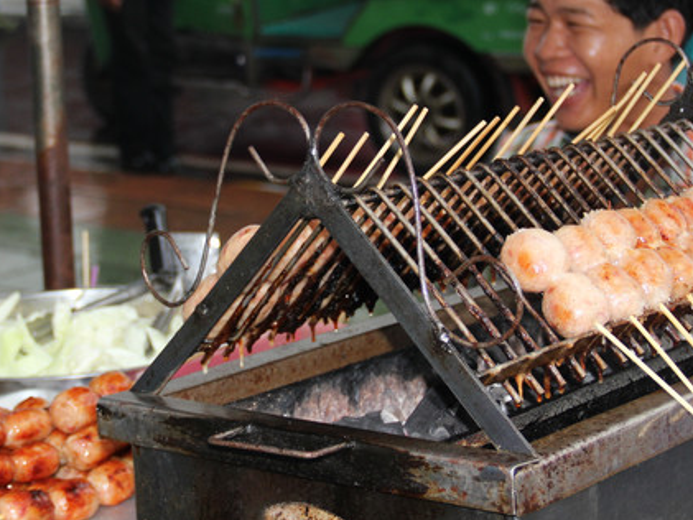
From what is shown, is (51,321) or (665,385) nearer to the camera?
(665,385)

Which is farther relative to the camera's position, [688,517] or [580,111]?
[580,111]

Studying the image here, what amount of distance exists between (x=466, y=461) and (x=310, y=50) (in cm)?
754

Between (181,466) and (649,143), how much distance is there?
4.32 feet

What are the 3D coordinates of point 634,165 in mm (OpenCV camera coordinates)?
(589, -194, 2708)

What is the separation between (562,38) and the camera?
360cm

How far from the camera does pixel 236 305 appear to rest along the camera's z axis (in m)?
2.24

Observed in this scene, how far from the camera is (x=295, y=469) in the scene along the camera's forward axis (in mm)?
2025

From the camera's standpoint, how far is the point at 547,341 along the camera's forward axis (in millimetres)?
2289

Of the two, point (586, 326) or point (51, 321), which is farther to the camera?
point (51, 321)

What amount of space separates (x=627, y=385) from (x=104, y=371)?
4.21 ft

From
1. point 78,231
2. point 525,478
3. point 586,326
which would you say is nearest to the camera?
point 525,478

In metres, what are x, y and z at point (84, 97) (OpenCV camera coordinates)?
(-2.41, -1.50, 11.84)

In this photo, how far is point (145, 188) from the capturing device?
8.48 metres

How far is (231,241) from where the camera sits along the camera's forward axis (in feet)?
7.63

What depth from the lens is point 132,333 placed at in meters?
3.38

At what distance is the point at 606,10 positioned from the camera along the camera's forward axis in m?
3.54

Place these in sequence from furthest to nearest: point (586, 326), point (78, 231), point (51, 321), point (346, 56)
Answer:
point (346, 56), point (78, 231), point (51, 321), point (586, 326)

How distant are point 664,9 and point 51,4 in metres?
1.70

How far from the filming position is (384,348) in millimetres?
2767

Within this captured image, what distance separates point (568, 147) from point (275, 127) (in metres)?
7.65

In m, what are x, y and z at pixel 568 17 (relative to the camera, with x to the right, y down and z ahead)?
(0.60, -0.66, 3.58)

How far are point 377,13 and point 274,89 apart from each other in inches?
63.8
